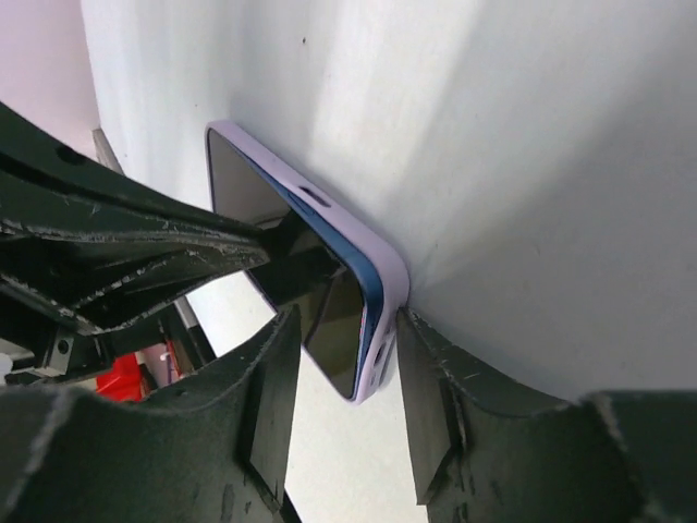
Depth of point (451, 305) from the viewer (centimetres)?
14 cm
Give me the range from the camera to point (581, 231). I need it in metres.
0.10 m
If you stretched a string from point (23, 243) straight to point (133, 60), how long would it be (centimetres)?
27 cm
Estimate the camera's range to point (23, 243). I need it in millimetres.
148 mm
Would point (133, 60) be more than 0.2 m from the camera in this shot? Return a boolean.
true
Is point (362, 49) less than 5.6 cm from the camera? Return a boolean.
false
